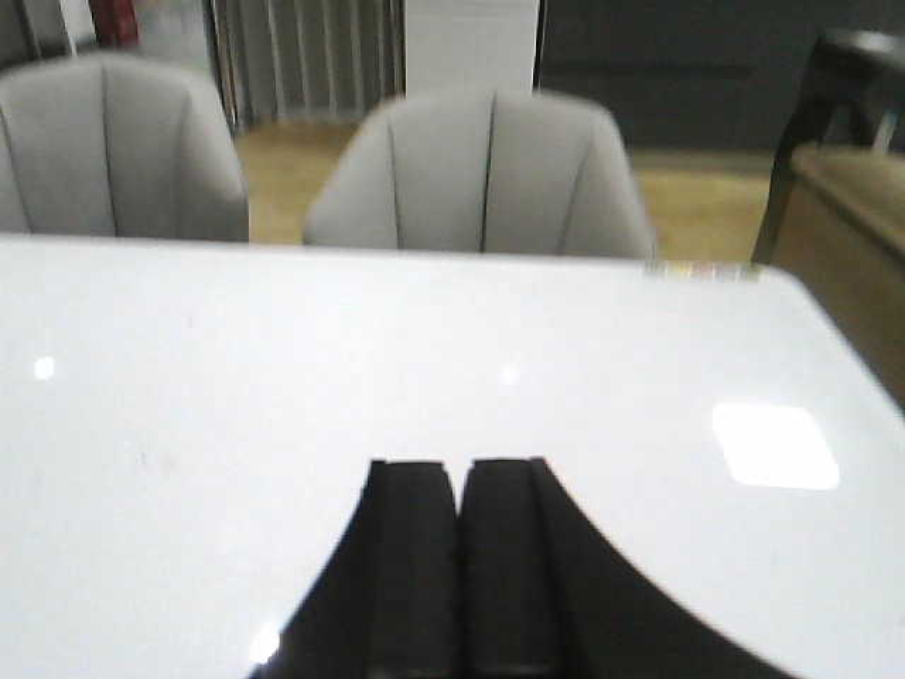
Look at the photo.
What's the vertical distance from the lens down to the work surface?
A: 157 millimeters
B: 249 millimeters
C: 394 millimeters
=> C: 394 millimeters
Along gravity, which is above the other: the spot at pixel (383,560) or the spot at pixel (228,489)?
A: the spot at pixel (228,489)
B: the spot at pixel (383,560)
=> B: the spot at pixel (383,560)
